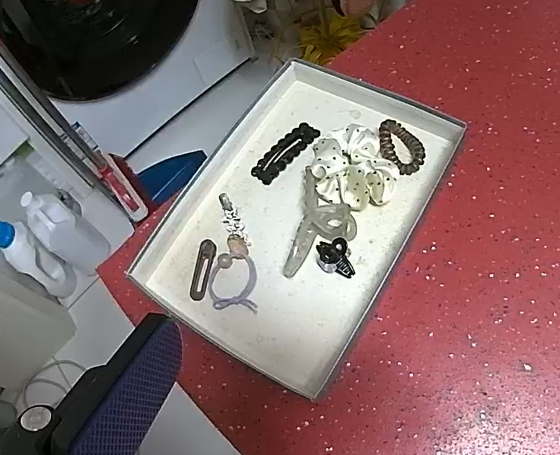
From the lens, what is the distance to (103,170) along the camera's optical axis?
93.5cm

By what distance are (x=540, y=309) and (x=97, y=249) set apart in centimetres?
102.6

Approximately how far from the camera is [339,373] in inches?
15.20

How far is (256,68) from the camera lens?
131.8 centimetres

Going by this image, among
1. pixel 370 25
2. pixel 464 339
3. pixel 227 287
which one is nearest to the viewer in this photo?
pixel 464 339

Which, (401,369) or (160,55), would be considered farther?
(160,55)

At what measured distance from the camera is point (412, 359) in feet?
1.237

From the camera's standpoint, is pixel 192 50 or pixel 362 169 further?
pixel 192 50

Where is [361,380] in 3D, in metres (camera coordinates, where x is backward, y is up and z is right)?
(-0.381, -0.130, 0.064)

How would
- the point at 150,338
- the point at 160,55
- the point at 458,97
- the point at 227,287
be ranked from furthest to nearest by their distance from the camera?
the point at 160,55 > the point at 458,97 > the point at 227,287 > the point at 150,338

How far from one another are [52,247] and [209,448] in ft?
1.843

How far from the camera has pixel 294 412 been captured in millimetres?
382

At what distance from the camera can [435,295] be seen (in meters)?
0.395

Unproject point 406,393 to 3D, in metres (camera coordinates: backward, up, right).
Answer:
(-0.367, -0.141, 0.100)

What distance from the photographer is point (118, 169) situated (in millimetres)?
1020

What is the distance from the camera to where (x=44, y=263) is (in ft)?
3.457

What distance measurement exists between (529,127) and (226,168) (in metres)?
0.326

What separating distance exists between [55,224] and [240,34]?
0.687 metres

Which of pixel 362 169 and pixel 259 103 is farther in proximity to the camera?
pixel 259 103

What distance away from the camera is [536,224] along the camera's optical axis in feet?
1.302

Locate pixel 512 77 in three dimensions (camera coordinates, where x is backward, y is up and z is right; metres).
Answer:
(-0.473, 0.172, 0.263)

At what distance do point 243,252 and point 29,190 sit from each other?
0.881m

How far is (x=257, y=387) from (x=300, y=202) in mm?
179
